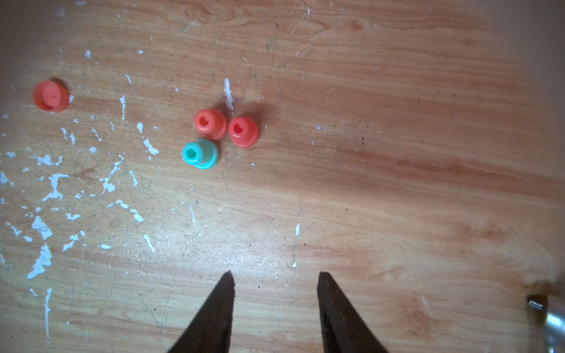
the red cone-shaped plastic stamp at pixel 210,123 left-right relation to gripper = left
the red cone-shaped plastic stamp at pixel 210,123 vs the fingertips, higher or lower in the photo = higher
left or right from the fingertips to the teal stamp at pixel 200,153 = left
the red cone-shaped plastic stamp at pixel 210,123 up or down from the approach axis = up
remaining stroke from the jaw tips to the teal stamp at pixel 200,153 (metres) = 0.086
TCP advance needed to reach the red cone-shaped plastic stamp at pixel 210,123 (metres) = 0.093
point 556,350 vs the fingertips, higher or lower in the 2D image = lower
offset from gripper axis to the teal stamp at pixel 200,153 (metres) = 0.063 left, 0.029 up
